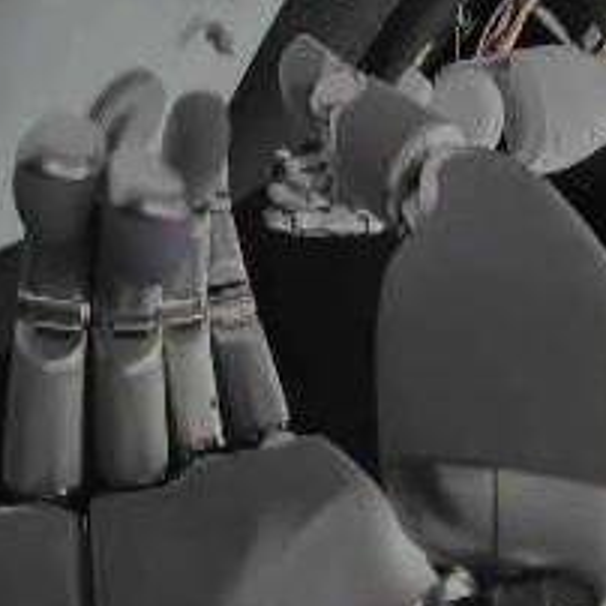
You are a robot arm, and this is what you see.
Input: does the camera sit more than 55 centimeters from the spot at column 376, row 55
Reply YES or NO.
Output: YES
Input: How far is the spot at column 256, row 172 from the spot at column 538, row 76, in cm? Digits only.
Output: 42.3
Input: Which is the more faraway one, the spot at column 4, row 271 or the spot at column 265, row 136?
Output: spot at column 265, row 136
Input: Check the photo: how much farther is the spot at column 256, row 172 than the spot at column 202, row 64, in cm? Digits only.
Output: 34.4
